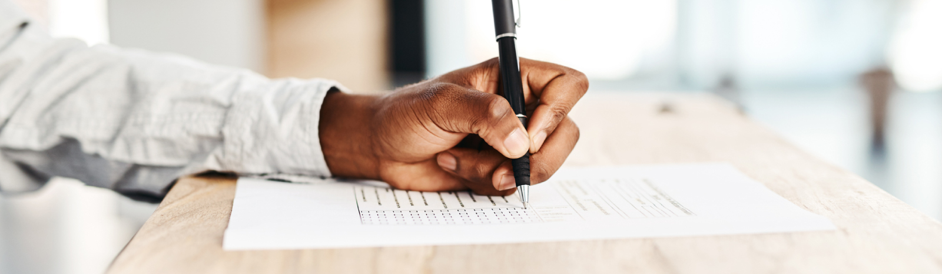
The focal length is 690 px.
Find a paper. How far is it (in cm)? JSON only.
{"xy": [506, 215], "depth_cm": 32.3}
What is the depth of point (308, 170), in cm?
40.2
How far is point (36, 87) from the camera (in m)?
0.398
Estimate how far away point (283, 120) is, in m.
0.398
